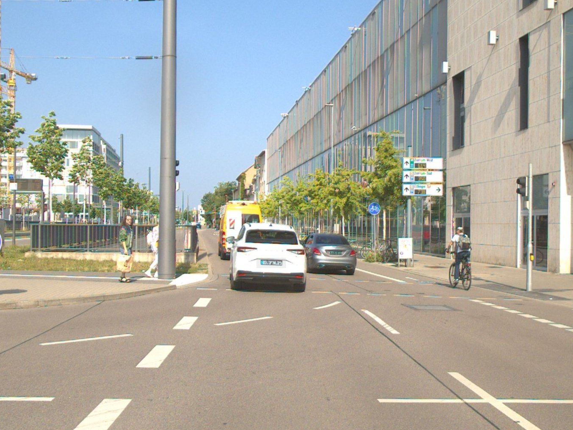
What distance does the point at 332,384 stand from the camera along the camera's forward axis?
23.1 ft

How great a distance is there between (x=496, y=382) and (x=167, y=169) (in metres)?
13.2

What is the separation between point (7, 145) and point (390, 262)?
1935 centimetres

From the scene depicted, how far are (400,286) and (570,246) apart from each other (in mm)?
8463

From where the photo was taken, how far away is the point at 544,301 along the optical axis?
17197 mm

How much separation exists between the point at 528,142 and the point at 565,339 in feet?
60.6

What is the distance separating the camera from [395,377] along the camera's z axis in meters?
7.44

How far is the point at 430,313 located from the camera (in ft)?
44.5

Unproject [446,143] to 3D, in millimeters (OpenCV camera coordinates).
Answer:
(8500, -3616, 36643)

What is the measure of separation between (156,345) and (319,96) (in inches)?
2710

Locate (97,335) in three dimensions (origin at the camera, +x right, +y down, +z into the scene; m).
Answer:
(-2.69, 1.64, 9.76)

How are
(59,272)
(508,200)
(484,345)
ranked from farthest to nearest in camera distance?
(508,200) > (59,272) > (484,345)

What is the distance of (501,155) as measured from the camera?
30.2m

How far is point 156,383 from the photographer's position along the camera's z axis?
23.0ft

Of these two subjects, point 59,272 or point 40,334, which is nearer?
point 40,334

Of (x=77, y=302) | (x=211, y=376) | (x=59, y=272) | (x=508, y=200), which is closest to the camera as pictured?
(x=211, y=376)

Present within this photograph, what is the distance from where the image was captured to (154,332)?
1038 cm

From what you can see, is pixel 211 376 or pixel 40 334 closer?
pixel 211 376

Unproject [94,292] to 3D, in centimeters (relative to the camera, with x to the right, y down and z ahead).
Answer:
(-405, 156, 1444)

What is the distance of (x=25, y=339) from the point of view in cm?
931

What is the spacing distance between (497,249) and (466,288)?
10084 millimetres

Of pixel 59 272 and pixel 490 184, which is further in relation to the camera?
pixel 490 184

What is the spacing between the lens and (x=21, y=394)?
636 centimetres
